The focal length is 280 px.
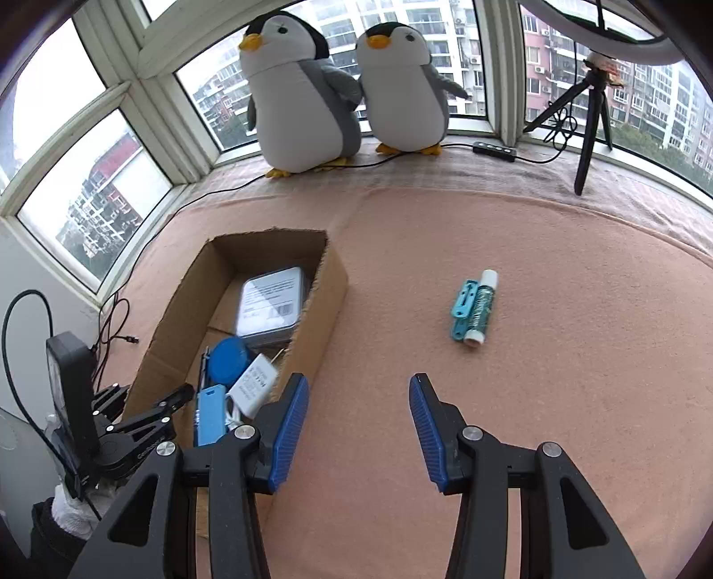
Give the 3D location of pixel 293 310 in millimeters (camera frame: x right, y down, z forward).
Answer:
(-54, 1, 230)

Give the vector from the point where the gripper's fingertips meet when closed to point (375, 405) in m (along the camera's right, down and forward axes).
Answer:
(0.013, 0.039, 0.076)

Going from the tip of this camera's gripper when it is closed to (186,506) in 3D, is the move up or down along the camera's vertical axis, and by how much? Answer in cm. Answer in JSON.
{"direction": "down", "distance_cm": 1.9}

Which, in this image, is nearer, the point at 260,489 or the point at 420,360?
the point at 260,489

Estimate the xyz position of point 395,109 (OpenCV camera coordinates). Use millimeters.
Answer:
(52, -278, 307)

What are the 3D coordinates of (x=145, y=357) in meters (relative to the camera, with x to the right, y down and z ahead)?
(-0.216, 0.049, 0.215)

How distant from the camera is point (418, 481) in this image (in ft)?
0.549

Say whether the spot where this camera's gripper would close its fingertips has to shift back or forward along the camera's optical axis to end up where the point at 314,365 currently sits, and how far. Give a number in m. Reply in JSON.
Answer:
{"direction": "forward", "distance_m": 0.088}

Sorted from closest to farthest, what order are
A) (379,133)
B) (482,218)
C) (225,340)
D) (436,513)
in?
(436,513) < (225,340) < (482,218) < (379,133)

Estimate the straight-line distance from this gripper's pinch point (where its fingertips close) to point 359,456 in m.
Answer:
0.095

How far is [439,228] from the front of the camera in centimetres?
28.1

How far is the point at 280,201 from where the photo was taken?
39.2 cm

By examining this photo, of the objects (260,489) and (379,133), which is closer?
(260,489)

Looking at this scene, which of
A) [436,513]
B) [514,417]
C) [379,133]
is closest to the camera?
[436,513]

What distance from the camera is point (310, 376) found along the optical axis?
0.212m

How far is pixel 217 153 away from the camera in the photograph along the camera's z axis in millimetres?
574

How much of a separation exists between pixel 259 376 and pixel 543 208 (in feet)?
1.164

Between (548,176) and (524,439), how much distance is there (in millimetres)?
347

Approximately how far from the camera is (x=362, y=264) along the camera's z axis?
281 mm

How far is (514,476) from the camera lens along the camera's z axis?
6.1cm

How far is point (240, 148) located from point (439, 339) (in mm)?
651

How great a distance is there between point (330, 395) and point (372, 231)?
184 mm

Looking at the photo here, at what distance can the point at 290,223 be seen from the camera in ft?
1.156

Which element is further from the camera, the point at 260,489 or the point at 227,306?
the point at 227,306

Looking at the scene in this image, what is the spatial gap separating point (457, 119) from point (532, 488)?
0.520 metres

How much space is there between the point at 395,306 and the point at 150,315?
1.234 feet

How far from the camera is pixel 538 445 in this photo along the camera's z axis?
15.4 centimetres
